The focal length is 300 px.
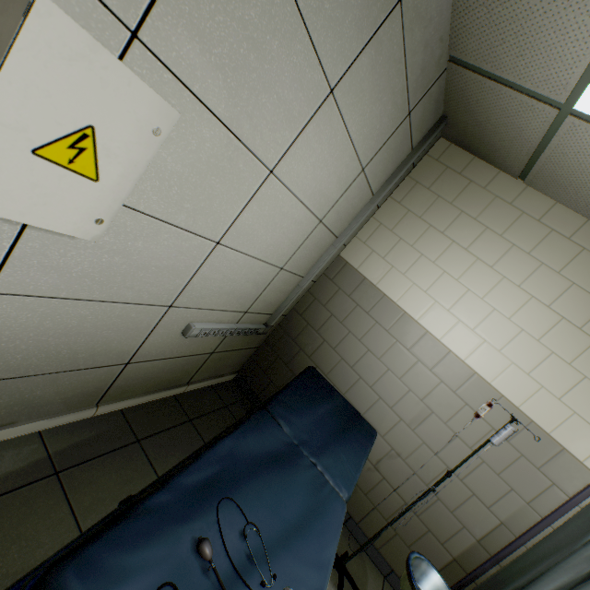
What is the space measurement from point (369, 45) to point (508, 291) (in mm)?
2107

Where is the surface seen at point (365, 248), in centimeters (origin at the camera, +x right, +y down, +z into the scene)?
(71, -47, 297)

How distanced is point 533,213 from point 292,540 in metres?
2.88

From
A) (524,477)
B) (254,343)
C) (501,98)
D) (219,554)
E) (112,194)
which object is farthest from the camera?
(254,343)

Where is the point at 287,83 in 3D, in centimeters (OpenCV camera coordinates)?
(-3, -91, 127)

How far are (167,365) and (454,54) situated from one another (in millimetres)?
2901

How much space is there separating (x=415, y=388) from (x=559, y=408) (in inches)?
40.0

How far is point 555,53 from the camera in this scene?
1.48m

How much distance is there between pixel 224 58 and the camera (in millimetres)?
1036

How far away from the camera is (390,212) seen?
290 centimetres

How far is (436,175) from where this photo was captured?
2770 mm

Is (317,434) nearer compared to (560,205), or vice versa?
(317,434)

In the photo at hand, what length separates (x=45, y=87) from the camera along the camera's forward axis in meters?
0.67

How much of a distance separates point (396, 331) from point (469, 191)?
1416 millimetres

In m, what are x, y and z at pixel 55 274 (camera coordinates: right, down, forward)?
(-0.94, -0.08, 1.15)

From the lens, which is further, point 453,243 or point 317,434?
point 453,243

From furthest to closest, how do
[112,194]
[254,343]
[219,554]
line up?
[254,343] → [219,554] → [112,194]

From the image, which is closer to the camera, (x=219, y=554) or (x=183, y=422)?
(x=219, y=554)

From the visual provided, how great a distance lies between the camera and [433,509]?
2.51 meters

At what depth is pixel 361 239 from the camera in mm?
2992

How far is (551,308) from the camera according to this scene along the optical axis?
2328 millimetres

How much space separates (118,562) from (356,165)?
2304mm

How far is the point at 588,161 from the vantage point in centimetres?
186
